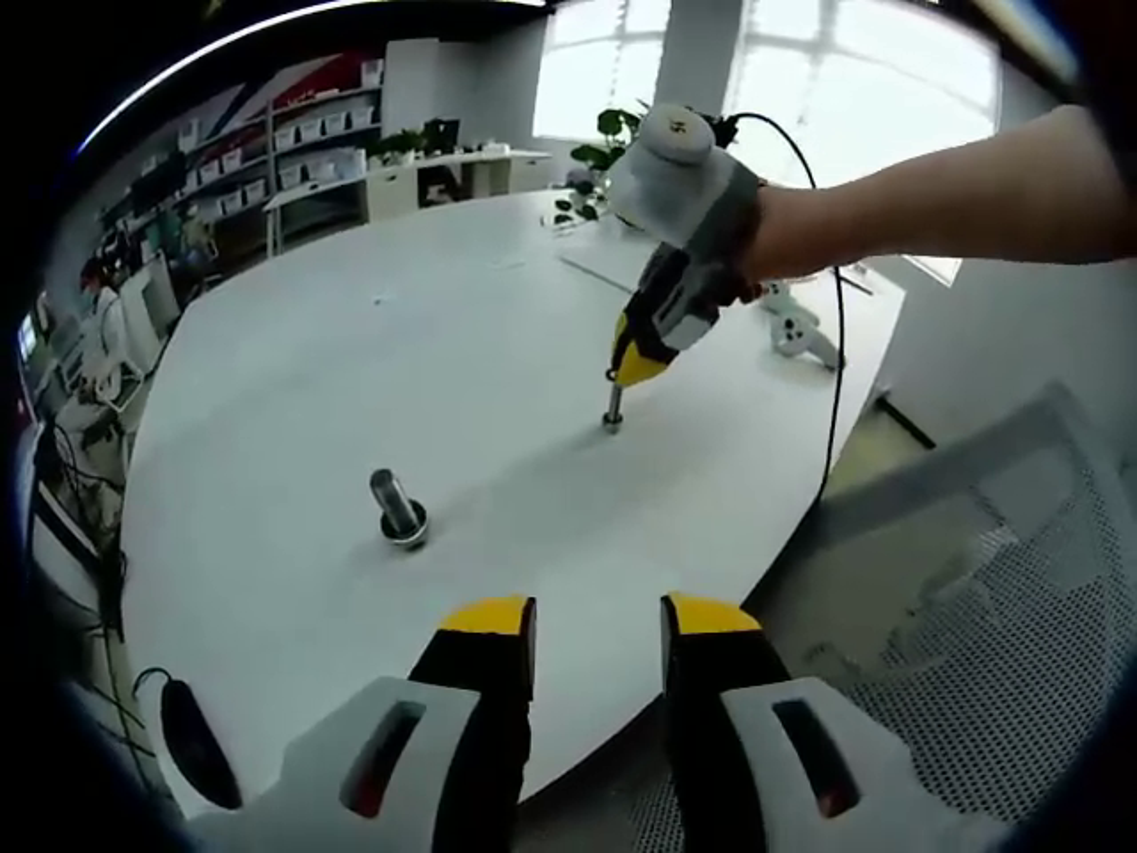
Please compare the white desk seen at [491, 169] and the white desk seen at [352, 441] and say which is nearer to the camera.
The white desk seen at [352, 441].

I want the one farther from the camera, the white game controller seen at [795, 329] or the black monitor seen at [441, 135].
The black monitor.

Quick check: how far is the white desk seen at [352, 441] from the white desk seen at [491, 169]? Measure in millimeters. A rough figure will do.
3642 mm.

